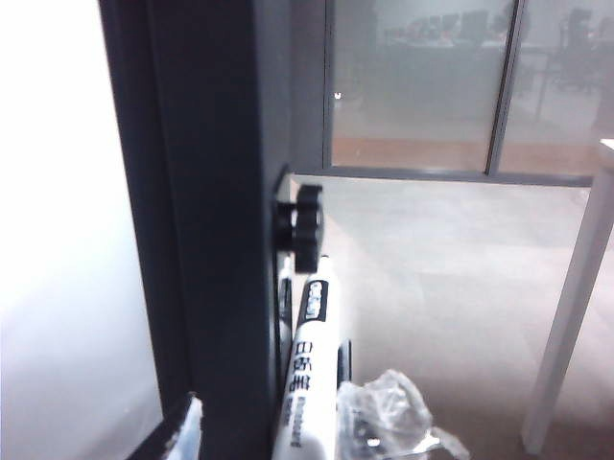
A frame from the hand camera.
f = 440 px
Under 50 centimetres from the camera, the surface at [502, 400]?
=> No
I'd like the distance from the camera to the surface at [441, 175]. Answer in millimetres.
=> About 2459 millimetres from the camera.
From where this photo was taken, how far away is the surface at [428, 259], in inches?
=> The camera is 71.5 inches from the surface at [428, 259].
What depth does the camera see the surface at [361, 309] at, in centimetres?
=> The camera is 148.8 centimetres from the surface at [361, 309].
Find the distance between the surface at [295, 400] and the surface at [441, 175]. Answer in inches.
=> My estimate is 97.8 inches.
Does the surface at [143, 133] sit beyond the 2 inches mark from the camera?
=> Yes
